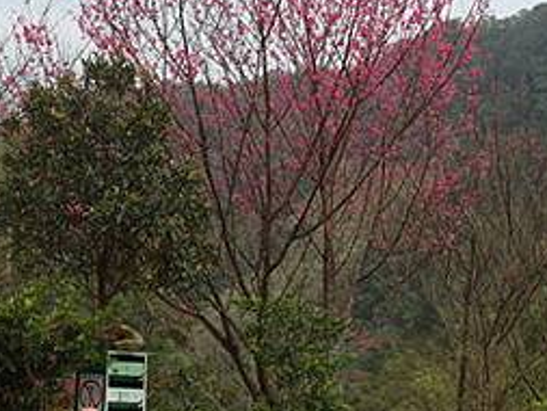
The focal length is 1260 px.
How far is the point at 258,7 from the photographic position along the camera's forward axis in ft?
45.7

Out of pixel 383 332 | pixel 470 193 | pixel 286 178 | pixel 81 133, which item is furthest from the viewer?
pixel 383 332

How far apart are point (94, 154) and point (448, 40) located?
4.97 metres

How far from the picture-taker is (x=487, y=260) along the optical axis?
17.4 m

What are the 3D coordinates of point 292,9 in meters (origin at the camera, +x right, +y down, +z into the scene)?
(0.21, -2.14, 13.92)

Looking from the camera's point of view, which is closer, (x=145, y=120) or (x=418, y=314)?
(x=145, y=120)

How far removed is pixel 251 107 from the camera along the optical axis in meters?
13.8

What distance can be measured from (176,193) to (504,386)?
9.47 m

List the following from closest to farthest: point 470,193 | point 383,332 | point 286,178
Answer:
1. point 286,178
2. point 470,193
3. point 383,332

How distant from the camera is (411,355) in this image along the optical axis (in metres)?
23.4

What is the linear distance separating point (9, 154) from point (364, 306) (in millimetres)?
10688

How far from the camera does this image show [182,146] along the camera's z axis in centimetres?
1360

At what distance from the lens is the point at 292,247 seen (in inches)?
623

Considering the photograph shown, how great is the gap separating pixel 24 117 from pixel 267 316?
10.3 ft

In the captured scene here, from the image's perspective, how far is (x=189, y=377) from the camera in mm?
13936

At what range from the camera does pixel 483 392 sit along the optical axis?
17.2m

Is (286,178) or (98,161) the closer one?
(98,161)

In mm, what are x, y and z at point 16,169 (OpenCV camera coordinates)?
(-2473, -345, 11992)

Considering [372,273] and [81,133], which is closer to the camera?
[81,133]

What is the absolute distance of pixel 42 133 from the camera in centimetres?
1194

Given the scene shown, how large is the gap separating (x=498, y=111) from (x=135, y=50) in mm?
7300

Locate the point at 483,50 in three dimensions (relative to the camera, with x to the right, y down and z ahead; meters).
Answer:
(2.72, -2.02, 16.84)

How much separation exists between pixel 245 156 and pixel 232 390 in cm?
290
